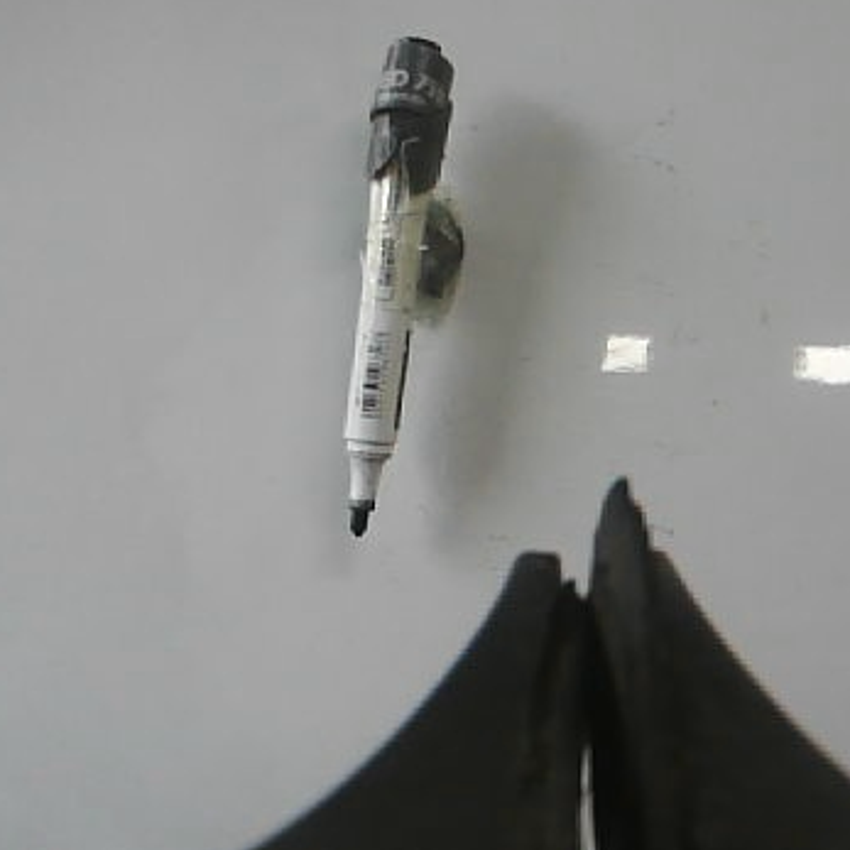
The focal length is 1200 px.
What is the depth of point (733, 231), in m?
0.360
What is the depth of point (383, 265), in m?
0.324
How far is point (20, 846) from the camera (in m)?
0.339
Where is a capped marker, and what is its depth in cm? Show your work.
Position in the image: (388, 297)
Opposite edges: (381, 473), (416, 38)
Size in the image = √((416 - 381)² + (473 - 38)²) = 436 px
Physical size ≈ 11.8 cm
Distance = focal length · physical size / size in the image = 1200 · 11.8 / 436 = 32.5 cm
